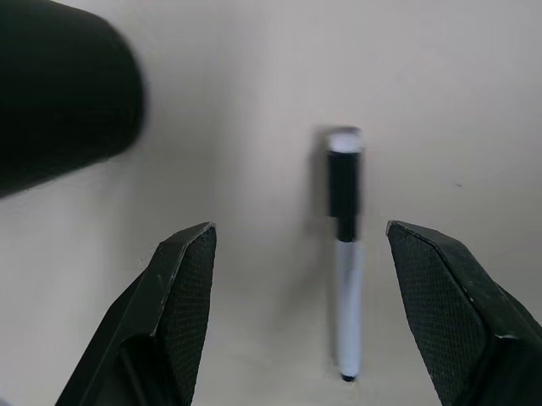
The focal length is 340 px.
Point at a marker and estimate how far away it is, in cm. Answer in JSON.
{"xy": [345, 148], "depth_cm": 10.8}
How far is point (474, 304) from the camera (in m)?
0.062
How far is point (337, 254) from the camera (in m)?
0.126
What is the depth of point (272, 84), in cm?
11.6
